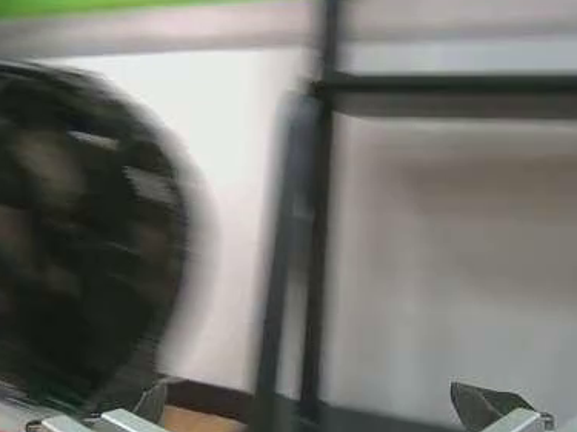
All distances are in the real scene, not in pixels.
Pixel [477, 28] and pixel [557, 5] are 114 millimeters apart.
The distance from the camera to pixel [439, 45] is 974 millimeters.
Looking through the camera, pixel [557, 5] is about 907 millimeters away.
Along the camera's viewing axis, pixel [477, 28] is 951 millimeters out.
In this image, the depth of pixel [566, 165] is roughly 908 millimeters.
